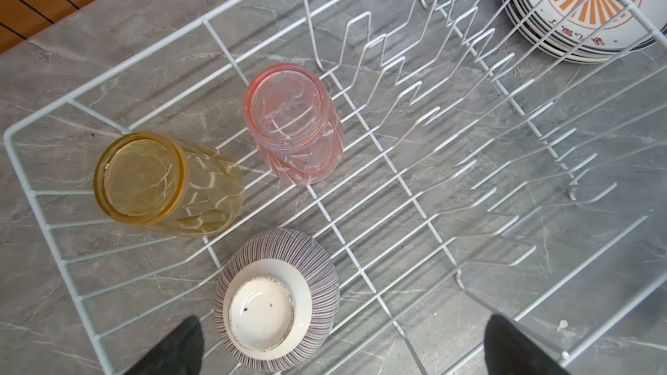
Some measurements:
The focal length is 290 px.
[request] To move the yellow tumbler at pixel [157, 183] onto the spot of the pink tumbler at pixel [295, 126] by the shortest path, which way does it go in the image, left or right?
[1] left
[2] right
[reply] [2] right
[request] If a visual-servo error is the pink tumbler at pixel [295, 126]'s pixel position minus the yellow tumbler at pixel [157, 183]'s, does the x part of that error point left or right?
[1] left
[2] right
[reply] [2] right
